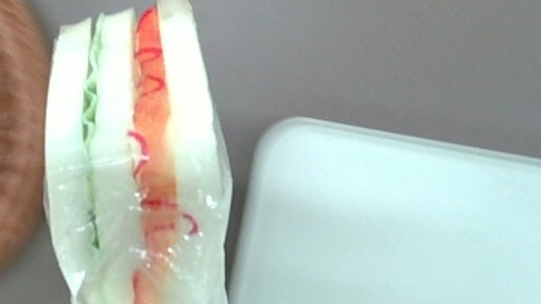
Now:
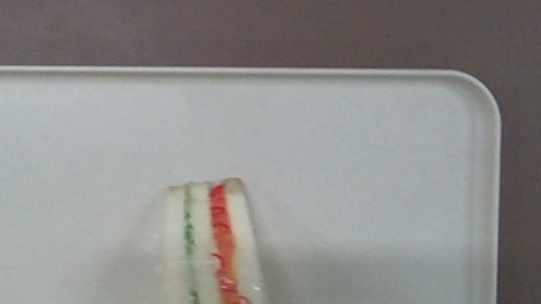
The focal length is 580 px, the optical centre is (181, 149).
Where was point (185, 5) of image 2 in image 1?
[508, 97]
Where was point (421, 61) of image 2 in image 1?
out of view
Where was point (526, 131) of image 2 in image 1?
out of view
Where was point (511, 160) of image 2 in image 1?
out of view
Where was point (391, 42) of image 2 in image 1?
out of view
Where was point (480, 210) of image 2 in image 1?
out of view
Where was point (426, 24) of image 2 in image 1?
out of view
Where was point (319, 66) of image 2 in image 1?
out of view
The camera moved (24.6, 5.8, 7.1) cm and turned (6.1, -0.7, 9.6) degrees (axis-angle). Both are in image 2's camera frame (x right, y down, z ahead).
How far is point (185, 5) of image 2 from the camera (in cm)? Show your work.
Match in image 1: (508, 97)
Lens distortion: small
Corrected for the turn = (508, 97) rotated by (-6.1, 0.7, -9.6) degrees = (506, 104)
Shift in x = 506 - 185 = 321 px
Pixels from centre = 506 - 181 = 325 px
Depth = (focal length * move right - pixels from centre * move ahead) / shift = (580 * 24.6 - 325 * 7.1) / 321 = (14268 - 2307.5) / 321 = 11960.5 / 321 = 37.3 cm
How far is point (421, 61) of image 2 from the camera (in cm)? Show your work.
Match in image 1: out of view, so can't triangulate
Depth ~ 36.7 cm
